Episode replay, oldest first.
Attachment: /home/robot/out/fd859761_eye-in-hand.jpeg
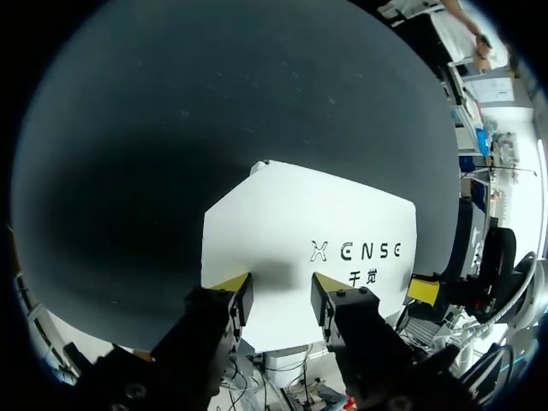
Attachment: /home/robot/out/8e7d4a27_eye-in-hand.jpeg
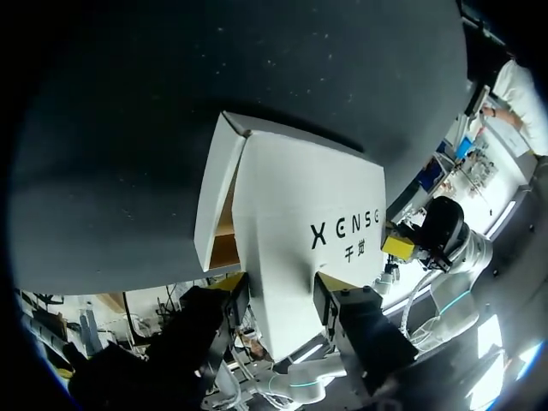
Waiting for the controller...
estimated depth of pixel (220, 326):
6.1 centimetres
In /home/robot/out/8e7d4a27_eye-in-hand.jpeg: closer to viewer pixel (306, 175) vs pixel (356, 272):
Pixel (306, 175)
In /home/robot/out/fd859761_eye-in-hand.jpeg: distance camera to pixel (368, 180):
20.4 centimetres
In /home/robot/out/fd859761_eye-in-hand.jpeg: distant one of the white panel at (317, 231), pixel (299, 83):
Pixel (299, 83)
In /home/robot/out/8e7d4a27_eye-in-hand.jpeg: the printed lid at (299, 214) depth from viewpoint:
10.7 centimetres
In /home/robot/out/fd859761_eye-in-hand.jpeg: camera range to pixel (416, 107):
24.5 centimetres
